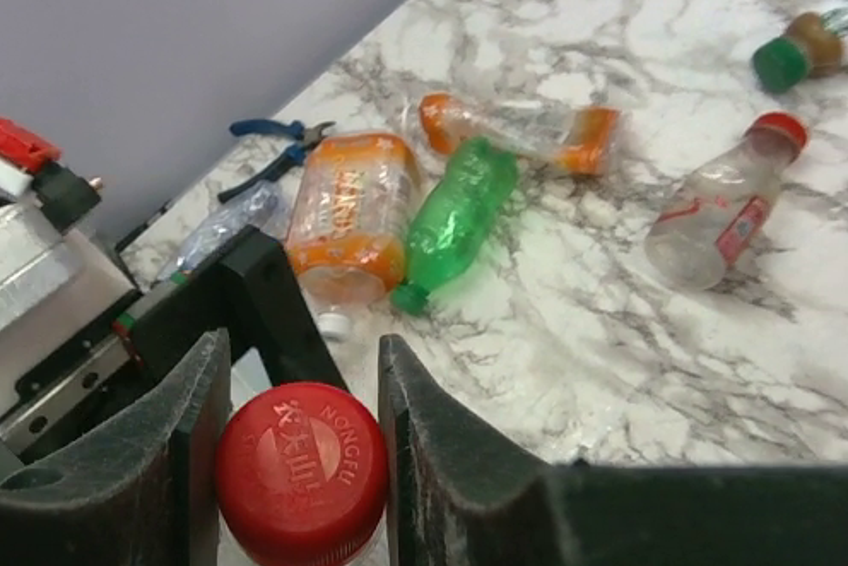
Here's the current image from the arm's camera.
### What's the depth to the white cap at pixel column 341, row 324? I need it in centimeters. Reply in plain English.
In this image, the depth of the white cap at pixel column 341, row 324 is roughly 55.6 centimetres.

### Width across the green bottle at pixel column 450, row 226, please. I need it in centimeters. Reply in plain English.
The real width of the green bottle at pixel column 450, row 226 is roughly 5.9 centimetres.

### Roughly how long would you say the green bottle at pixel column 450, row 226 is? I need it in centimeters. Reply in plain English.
Tip to tip, the green bottle at pixel column 450, row 226 measures about 15.7 centimetres.

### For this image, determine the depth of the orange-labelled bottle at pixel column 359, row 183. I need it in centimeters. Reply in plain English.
Measured from the camera, the orange-labelled bottle at pixel column 359, row 183 is 59.6 centimetres away.

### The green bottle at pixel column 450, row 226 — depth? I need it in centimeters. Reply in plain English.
The range from the camera to the green bottle at pixel column 450, row 226 is 55.5 centimetres.

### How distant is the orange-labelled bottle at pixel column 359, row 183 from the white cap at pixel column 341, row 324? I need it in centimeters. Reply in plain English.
The orange-labelled bottle at pixel column 359, row 183 lies at a distance from the white cap at pixel column 341, row 324 of about 12.8 centimetres.

